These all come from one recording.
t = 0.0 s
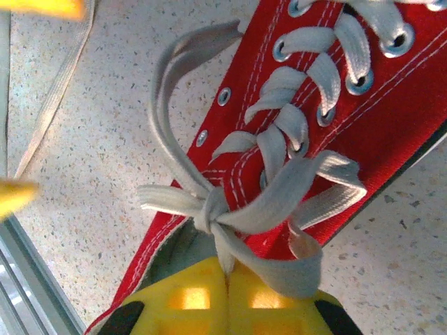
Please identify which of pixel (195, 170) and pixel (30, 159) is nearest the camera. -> Pixel (195, 170) is closer to the camera.
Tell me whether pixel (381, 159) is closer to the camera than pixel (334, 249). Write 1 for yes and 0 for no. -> 1
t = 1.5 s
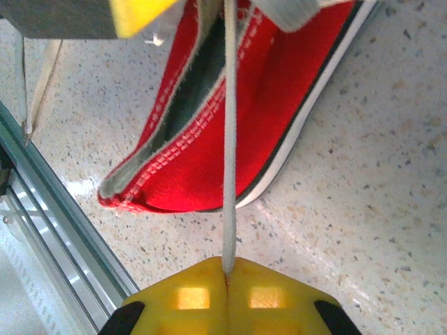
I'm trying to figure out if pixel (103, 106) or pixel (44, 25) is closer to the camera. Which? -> Pixel (44, 25), it seems.
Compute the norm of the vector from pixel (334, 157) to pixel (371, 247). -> Close to 4.3 centimeters.
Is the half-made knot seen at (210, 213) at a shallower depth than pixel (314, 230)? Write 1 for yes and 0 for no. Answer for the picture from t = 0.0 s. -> 1
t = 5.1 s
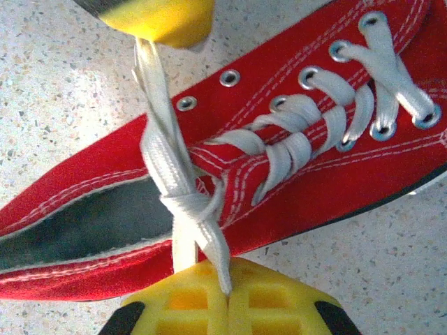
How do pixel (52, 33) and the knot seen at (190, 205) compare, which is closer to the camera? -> The knot seen at (190, 205) is nearer.
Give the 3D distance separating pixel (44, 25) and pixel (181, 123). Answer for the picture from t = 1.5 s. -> Roughly 5.2 centimeters in a straight line.
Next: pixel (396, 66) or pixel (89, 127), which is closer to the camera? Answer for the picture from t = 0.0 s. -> Pixel (396, 66) is closer to the camera.
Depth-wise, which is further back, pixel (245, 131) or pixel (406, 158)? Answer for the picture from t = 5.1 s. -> Probably pixel (406, 158).
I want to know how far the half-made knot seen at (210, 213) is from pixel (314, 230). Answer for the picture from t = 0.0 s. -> 4.7 centimeters or so.
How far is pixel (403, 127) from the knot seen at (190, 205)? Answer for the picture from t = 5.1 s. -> About 8.6 centimeters.
